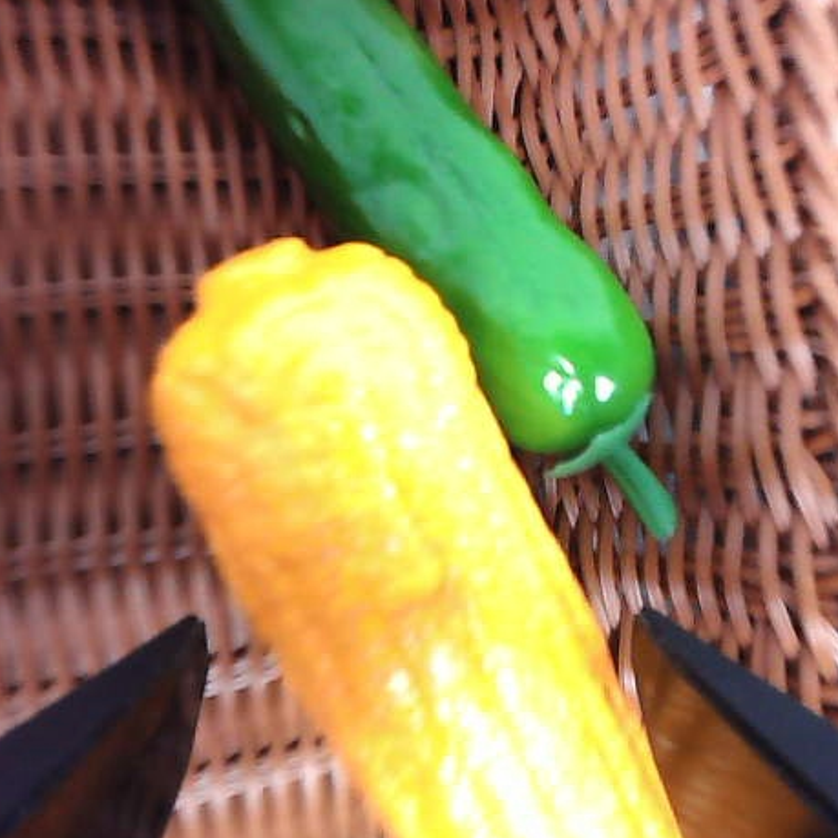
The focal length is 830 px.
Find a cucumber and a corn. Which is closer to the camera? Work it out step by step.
Cucumber: at (446, 198), depth ≈ 13.6 cm
Corn: at (393, 599), depth ≈ 11.2 cm
Compare the depths: 11.2 < 13.6
Answer: corn
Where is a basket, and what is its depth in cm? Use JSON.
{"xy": [62, 360], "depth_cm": 14.9}
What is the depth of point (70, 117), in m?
0.149
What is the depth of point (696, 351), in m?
0.144
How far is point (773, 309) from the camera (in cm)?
13.4
